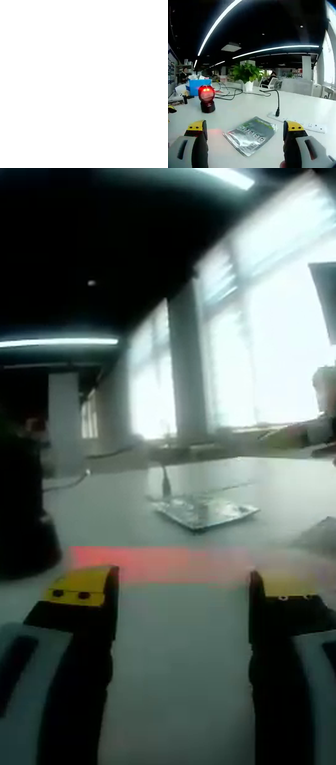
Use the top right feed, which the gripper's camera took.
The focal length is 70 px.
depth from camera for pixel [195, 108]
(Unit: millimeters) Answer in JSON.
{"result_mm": 324}
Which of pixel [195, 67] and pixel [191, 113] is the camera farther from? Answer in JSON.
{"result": "pixel [195, 67]"}
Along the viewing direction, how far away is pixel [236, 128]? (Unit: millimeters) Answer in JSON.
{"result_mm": 219}
